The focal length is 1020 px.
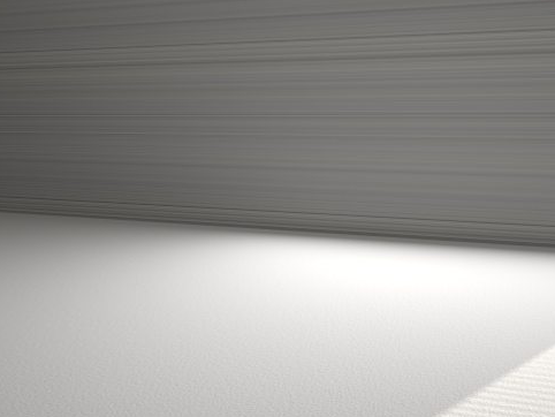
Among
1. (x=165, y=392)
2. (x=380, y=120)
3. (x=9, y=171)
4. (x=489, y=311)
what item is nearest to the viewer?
(x=165, y=392)

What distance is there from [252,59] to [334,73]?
1.46 ft

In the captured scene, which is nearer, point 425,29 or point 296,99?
point 425,29

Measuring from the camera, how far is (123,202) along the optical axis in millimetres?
5678

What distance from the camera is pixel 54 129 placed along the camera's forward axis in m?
5.78

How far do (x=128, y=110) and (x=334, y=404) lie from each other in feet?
9.32

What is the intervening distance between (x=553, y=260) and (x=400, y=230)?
765 mm

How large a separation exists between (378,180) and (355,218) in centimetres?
23

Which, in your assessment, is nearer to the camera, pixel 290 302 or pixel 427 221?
pixel 290 302

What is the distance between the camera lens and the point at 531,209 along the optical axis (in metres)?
4.75

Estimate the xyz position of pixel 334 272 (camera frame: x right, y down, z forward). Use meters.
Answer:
(0.24, 0.26, 4.49)

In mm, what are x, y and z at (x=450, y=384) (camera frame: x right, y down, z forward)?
(506, 510, 3237)

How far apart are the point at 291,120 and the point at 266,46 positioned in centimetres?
39

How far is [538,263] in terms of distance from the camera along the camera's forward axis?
451cm

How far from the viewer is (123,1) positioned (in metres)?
5.41

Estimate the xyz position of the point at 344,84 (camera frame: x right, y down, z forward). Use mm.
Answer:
(329, -600, 4988)

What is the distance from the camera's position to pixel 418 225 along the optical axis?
499 cm

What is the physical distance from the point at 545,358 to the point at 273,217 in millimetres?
2107

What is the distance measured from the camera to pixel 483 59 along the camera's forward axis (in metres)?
4.69

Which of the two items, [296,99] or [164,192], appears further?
[164,192]

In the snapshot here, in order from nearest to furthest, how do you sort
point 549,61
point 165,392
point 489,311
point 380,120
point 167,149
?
point 165,392, point 489,311, point 549,61, point 380,120, point 167,149

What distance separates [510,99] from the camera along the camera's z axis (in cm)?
468

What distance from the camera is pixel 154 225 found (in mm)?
5542
